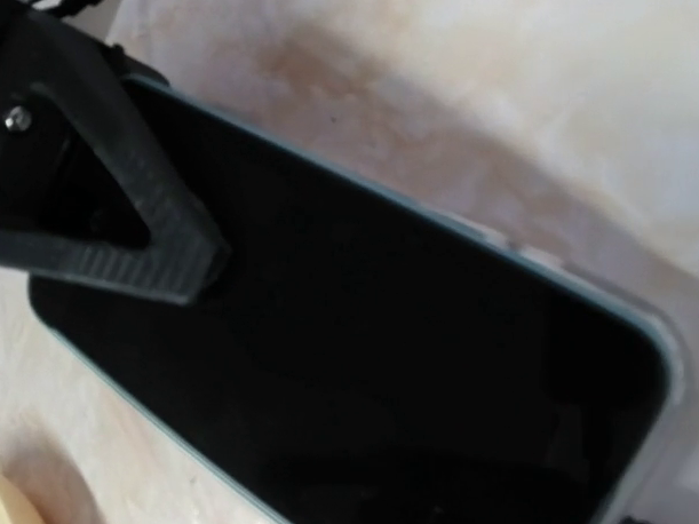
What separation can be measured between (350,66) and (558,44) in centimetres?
6.1

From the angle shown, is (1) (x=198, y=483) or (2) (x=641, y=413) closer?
(2) (x=641, y=413)

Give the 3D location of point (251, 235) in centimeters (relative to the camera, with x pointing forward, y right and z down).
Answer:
(12.1, -2.1, -0.6)

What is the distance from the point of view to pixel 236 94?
0.629ft

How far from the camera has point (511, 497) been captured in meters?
0.096

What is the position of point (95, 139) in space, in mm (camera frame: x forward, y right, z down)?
(123, -57, -28)

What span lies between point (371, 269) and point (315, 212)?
1.7 cm

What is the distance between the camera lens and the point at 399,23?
0.151 meters

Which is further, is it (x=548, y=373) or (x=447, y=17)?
(x=447, y=17)

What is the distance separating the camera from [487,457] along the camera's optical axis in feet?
0.321

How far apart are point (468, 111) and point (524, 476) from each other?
8.1 cm

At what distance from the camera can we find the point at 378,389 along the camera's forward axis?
10.7 centimetres

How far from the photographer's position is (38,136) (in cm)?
13.3

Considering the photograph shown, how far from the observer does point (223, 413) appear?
11.9 cm

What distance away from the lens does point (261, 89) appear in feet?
0.601

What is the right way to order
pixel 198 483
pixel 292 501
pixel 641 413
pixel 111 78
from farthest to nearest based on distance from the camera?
pixel 198 483
pixel 111 78
pixel 292 501
pixel 641 413

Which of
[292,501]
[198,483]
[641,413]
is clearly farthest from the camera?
[198,483]

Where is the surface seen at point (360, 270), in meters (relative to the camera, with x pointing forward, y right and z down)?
(0.111, 0.002, 0.002)

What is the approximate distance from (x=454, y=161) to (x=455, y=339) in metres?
0.048

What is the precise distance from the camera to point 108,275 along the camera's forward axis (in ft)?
0.409

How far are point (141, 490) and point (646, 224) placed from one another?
0.587 ft

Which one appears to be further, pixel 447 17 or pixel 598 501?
pixel 447 17

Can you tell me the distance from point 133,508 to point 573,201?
17.8 centimetres
